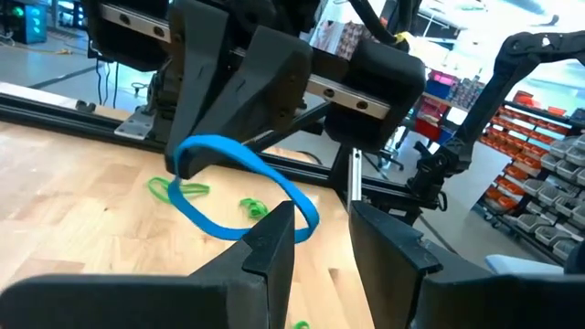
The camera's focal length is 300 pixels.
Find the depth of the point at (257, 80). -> Around 0.14 m
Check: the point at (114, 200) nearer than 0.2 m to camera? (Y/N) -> N
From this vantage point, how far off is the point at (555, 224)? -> Around 2.70 m
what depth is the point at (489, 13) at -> Around 4.00 m
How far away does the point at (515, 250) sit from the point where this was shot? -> Around 2.69 m
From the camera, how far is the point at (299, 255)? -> Around 0.41 m
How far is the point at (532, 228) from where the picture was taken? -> Around 2.81 m
